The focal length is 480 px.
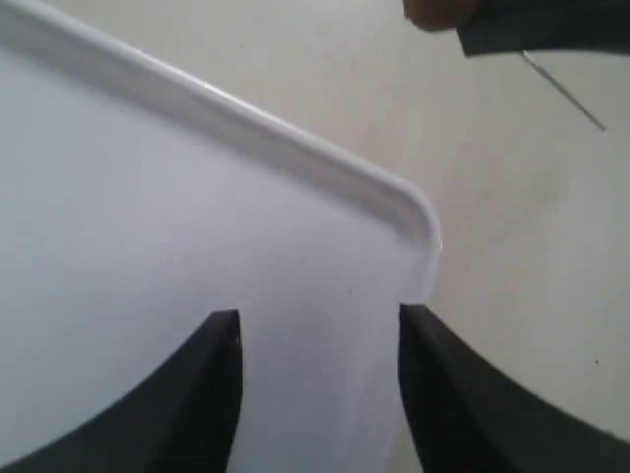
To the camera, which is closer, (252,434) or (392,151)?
(252,434)

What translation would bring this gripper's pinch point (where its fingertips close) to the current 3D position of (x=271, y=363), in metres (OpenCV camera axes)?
(-0.020, 0.031, 0.085)

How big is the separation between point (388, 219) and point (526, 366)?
114 mm

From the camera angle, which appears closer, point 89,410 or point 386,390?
point 89,410

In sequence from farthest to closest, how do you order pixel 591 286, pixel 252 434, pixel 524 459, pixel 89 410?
pixel 591 286
pixel 252 434
pixel 89 410
pixel 524 459

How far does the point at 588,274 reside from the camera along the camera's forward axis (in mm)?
292

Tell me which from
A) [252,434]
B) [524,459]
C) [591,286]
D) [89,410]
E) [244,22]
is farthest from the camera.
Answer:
[591,286]

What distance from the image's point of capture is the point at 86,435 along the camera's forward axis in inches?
2.70

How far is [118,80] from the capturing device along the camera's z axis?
0.638 ft

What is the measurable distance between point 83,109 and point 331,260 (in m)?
0.120

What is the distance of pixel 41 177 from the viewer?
7.03 inches

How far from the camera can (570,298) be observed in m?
0.284

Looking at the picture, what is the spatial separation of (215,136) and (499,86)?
170 mm

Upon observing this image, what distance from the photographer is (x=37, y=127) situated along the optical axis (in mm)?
180

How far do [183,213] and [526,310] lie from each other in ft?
0.630

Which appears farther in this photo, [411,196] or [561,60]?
[561,60]

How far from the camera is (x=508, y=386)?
8.0 centimetres

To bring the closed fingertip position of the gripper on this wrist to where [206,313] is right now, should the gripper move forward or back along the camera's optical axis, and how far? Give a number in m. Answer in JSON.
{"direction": "forward", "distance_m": 0.077}

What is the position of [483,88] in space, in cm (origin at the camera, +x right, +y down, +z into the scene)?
(9.6, -7.1, 27.5)

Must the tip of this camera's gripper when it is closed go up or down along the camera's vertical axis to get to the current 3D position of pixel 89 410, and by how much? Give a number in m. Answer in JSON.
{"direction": "down", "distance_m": 0.038}

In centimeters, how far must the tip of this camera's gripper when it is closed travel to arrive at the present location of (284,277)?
9.4

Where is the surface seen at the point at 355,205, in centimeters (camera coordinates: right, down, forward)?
(2.0, -0.4, 23.3)

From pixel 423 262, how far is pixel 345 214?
0.162 ft

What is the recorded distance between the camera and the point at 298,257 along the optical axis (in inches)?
8.53

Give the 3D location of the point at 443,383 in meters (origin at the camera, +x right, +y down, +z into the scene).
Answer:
(0.023, 0.030, 0.086)

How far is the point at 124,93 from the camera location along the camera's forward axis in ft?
0.641

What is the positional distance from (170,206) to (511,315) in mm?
188
